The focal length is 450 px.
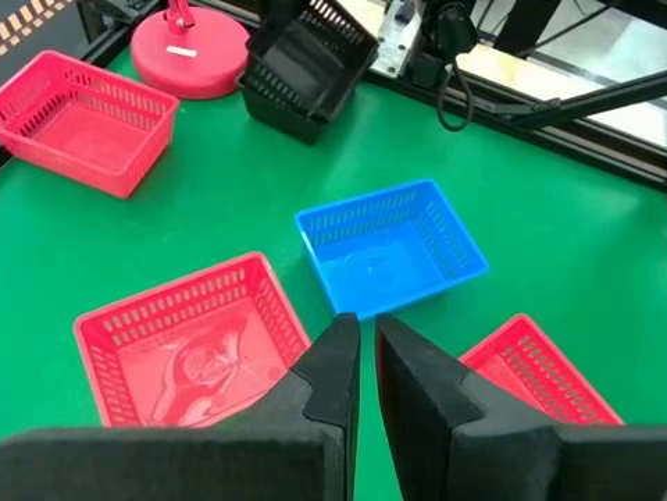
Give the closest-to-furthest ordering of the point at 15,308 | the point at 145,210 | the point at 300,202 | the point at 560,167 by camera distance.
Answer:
the point at 15,308
the point at 145,210
the point at 300,202
the point at 560,167

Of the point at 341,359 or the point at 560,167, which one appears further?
the point at 560,167

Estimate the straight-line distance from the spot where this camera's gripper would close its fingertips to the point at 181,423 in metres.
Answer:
0.297

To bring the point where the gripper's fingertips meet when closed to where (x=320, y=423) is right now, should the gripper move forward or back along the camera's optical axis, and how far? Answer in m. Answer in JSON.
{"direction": "back", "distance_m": 0.053}

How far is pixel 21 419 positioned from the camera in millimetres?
335

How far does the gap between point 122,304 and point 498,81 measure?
57.0 centimetres

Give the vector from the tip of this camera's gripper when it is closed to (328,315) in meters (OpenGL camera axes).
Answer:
(-0.013, -0.040, -0.312)

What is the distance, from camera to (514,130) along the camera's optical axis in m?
0.585

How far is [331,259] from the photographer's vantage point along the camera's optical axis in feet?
1.480

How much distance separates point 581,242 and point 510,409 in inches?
20.85

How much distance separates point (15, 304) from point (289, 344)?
23.9 centimetres

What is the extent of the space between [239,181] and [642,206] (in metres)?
0.497

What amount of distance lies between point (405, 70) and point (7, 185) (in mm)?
474

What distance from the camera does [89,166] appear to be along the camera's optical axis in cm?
40.8

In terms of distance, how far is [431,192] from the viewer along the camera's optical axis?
0.451 metres

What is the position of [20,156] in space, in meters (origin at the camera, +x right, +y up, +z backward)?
(-0.309, 0.093, -0.435)

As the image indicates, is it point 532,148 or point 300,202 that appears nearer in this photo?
point 300,202

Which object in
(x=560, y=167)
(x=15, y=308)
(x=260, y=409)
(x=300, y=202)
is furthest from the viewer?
(x=560, y=167)

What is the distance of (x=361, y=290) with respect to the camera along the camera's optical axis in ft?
1.443

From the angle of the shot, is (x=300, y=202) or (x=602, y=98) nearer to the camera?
(x=300, y=202)

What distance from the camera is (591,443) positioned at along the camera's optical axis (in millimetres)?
35

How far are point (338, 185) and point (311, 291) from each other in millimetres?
134

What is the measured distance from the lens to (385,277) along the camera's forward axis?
450mm

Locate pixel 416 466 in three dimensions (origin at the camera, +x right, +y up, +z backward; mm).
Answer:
(14, -36, -74)

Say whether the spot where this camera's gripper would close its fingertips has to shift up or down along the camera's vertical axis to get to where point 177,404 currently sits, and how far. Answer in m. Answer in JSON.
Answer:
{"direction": "down", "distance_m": 0.103}

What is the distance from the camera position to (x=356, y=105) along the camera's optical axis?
1.871 feet

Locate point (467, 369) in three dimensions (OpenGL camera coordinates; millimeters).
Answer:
(22, -19, -73)
